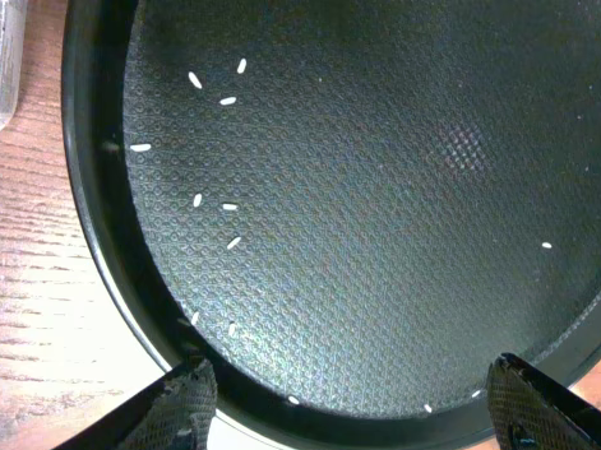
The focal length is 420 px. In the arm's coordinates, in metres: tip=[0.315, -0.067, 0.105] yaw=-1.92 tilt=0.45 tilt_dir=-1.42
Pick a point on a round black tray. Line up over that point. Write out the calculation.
Round black tray: at (109, 255)
Where the gripper would land: (259, 248)
Error right in the image: about -0.059 m
Error up in the image: about 0.008 m
Image right, in the arm's axes = (cos(yaw), sin(yaw)) = (cos(-1.92), sin(-1.92)) = (-0.342, -0.940)
Image up, in the arm's axes = (-sin(yaw), cos(yaw)) = (0.940, -0.342)
Move = error right * image right + error up * image up = -0.059 * (-0.342, -0.940) + 0.008 * (0.940, -0.342) = (0.028, 0.053) m
Target = tip + move = (0.315, -0.067) + (0.028, 0.053) = (0.343, -0.014) m
Length of the move = sqrt(0.028^2 + 0.053^2) = 0.060 m
Lined up to begin with (within 0.02 m)? 0.060 >= 0.02, so no
